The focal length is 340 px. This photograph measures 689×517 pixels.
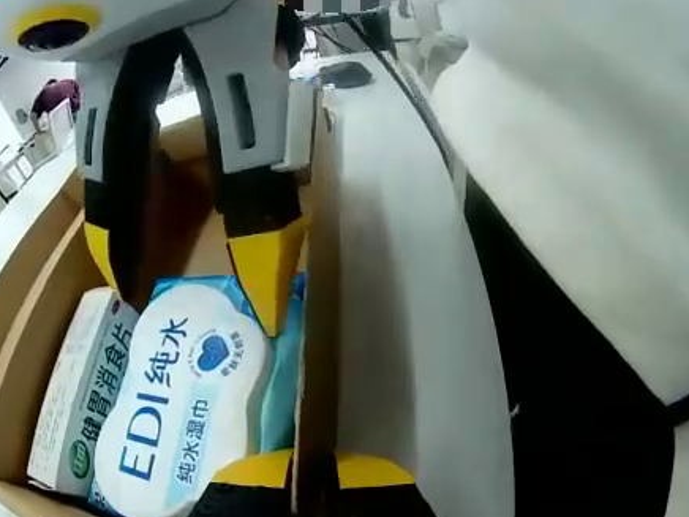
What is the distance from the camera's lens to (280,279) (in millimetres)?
118

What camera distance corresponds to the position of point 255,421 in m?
0.108

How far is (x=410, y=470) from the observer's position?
0.139 meters

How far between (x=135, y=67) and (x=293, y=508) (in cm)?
17.1

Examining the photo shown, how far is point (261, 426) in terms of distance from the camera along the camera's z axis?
109mm

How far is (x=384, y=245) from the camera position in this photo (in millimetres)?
242

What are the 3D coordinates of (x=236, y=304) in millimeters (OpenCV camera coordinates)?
(-50, 21, 149)

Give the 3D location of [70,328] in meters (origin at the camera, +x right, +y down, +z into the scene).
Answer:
(-0.152, 0.033, 0.138)

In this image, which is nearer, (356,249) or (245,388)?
(245,388)

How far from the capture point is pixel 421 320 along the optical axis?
19.7 centimetres

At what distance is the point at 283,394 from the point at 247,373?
0.017 meters

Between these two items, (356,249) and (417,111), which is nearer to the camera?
(356,249)

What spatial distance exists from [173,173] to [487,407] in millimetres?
305

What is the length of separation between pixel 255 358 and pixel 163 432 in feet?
0.158

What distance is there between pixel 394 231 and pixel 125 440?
21.7 cm

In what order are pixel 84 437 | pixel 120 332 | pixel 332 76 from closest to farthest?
pixel 84 437 < pixel 120 332 < pixel 332 76

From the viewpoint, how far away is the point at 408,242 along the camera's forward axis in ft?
0.792

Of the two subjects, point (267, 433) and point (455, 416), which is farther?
point (455, 416)

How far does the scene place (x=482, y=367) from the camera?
171 millimetres

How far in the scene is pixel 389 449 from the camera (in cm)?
14.8

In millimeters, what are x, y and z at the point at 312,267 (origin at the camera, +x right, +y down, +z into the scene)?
(-13, 4, 137)

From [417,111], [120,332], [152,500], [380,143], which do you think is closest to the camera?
[152,500]

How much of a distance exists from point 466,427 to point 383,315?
84mm
